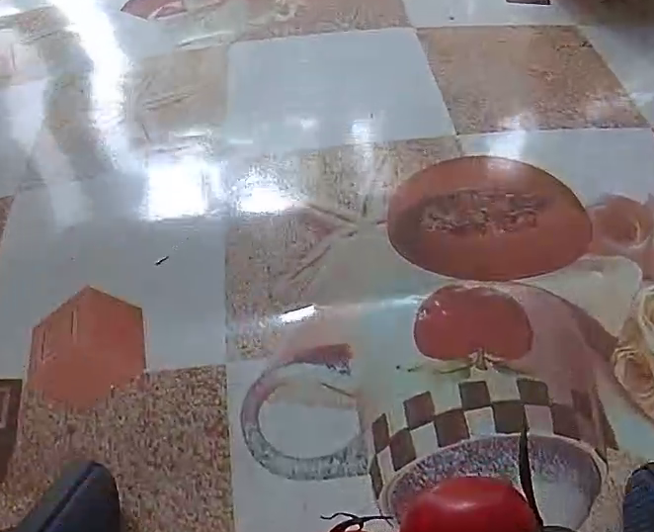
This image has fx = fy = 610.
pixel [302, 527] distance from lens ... 108 mm
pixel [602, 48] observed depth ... 201 mm
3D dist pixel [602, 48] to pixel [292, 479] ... 186 mm
